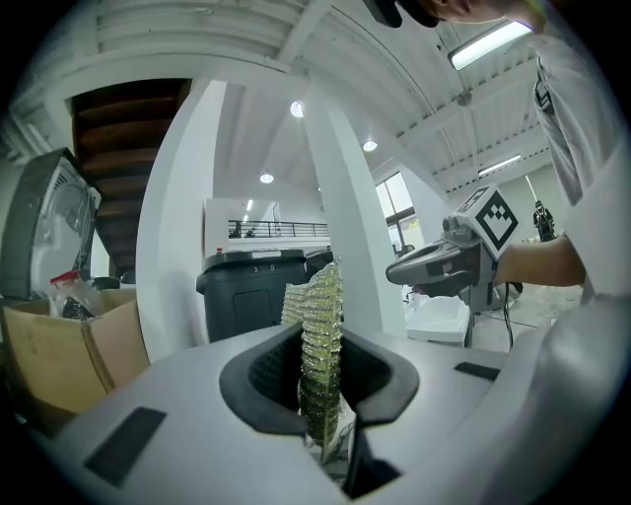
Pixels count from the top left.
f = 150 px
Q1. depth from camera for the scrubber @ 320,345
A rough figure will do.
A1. 0.08 m.

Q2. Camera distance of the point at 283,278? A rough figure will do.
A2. 0.72 m.

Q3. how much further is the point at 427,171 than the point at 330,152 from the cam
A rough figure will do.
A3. 1.80 m.

